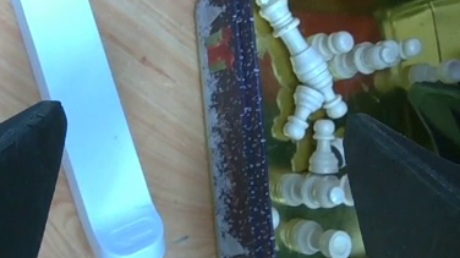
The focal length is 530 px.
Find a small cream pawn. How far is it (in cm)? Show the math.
Location: (323, 165)
Edge pixels: (323, 119), (323, 174)
Size in pixels = 174 - 119 = 55 px
Physical size ≈ 2.8 cm
Distance = focal length · physical size / size in pixels = 530 · 2.8 / 55 = 27.0 cm
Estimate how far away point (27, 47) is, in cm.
23.5
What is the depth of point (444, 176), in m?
0.096
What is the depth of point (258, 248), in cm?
22.2
